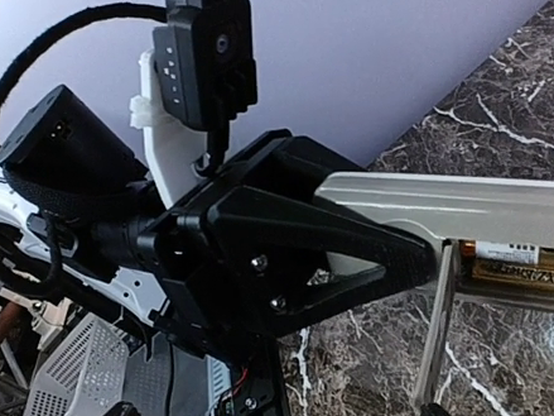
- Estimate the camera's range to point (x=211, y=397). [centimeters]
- Roughly 55.2 centimeters
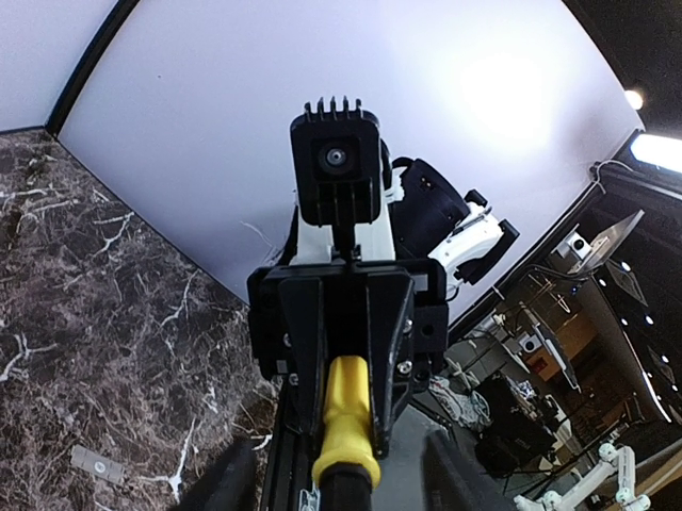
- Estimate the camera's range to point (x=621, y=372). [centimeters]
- Roughly 363.6 centimeters
